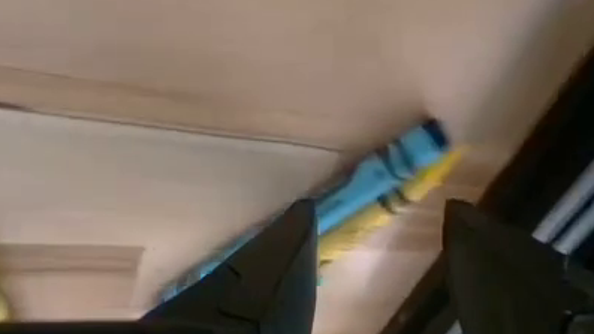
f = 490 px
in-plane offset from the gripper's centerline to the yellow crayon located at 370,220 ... Left 0.1 inches and down 0.3 inches
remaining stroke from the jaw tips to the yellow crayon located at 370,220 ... 0.4 inches
